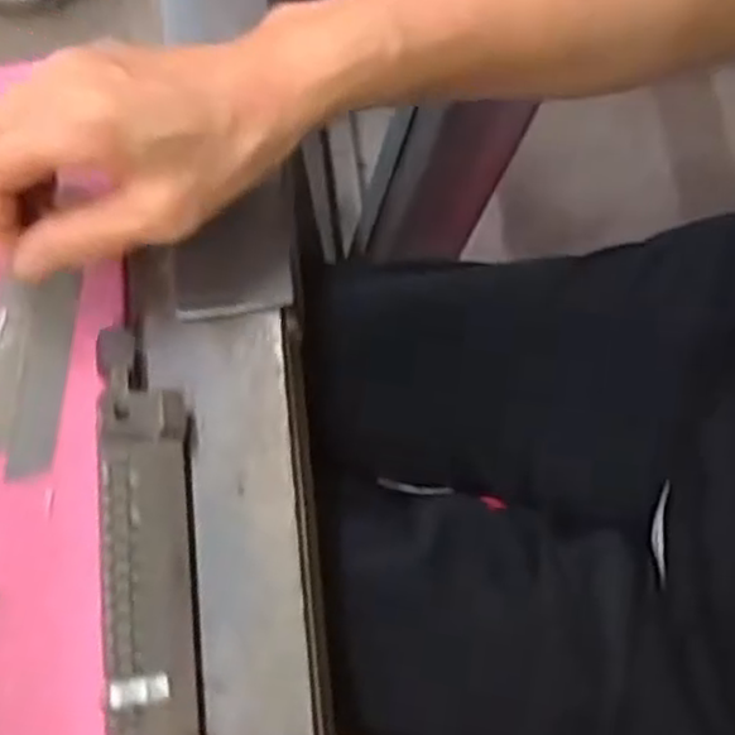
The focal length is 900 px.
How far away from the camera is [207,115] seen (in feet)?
0.99

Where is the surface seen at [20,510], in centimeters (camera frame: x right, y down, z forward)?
(-13.3, 5.5, 34.0)

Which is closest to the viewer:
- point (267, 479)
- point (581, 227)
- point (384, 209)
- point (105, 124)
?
point (105, 124)

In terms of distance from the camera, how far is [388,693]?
1.480 feet

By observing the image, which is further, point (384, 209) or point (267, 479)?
point (384, 209)

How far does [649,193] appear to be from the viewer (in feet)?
3.73

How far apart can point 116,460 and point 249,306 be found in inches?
3.34

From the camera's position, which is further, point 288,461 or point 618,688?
point 618,688

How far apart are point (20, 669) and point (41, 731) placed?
0.02 metres

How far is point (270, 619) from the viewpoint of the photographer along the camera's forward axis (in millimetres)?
342

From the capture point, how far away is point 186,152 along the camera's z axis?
0.30m

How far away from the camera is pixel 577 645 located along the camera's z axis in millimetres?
459

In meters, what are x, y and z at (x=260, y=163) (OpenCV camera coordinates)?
(-0.038, -0.073, 0.322)

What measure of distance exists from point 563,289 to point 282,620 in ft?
0.85

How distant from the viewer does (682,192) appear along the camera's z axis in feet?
3.71

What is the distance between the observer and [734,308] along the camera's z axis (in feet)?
1.48

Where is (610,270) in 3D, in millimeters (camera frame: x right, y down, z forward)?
(136, -54, 511)

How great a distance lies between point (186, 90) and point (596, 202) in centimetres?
92.5

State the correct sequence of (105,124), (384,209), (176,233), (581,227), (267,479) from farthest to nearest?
(581,227) > (384,209) > (267,479) > (176,233) > (105,124)

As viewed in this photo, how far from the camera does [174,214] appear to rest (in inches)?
12.43

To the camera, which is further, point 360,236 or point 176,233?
point 360,236

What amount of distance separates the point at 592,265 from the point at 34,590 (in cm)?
34.3

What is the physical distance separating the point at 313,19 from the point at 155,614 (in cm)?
22.5
